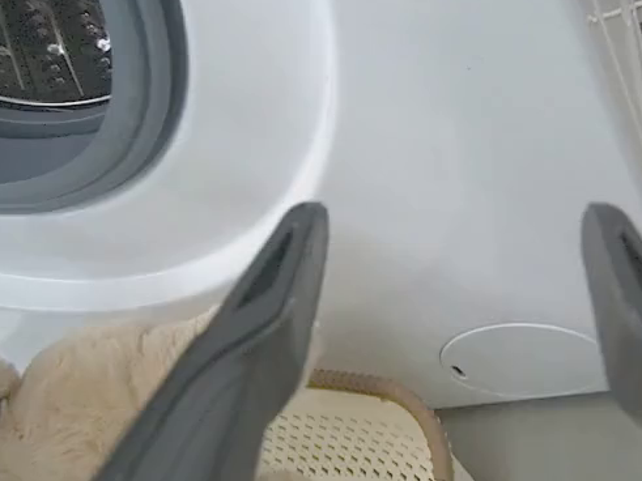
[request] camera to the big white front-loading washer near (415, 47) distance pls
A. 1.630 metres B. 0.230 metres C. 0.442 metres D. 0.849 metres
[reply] B
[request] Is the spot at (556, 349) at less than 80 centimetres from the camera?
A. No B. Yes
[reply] B
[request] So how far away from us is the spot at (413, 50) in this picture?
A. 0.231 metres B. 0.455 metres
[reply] A
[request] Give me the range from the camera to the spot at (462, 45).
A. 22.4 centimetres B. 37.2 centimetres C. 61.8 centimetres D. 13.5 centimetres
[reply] A
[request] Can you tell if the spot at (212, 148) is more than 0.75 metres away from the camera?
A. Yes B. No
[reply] B
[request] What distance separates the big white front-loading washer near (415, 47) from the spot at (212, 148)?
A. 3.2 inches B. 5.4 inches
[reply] B
